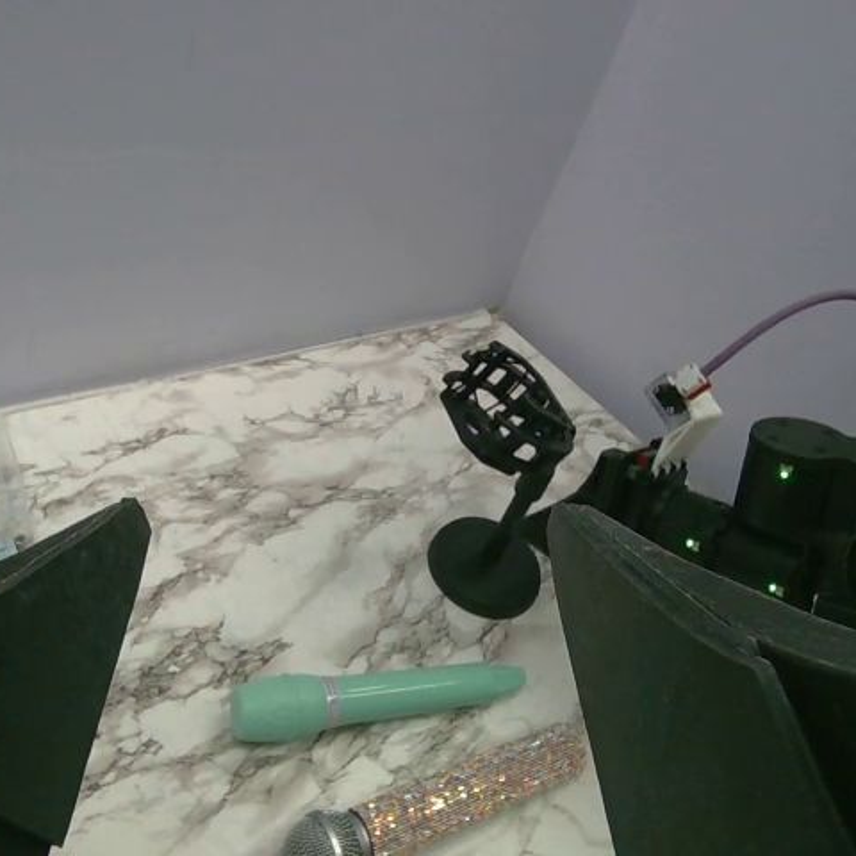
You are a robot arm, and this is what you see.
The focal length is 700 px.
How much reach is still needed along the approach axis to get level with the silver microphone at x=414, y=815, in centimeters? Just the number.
1.8
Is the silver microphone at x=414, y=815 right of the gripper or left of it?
right
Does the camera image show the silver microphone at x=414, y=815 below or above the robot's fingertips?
below
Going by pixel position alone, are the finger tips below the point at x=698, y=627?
no
